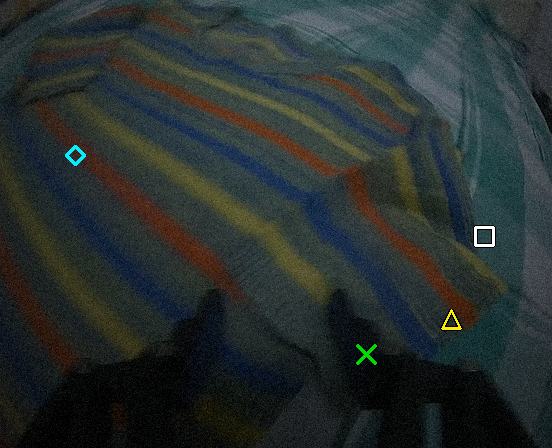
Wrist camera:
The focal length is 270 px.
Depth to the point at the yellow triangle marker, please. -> 12.4 cm.
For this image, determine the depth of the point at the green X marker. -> 7.6 cm.
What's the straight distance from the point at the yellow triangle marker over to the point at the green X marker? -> 8.5 cm.
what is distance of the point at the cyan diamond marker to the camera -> 14.2 cm.
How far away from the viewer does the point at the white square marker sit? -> 17.0 cm.
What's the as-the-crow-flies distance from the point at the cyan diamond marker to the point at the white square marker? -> 30.4 cm.
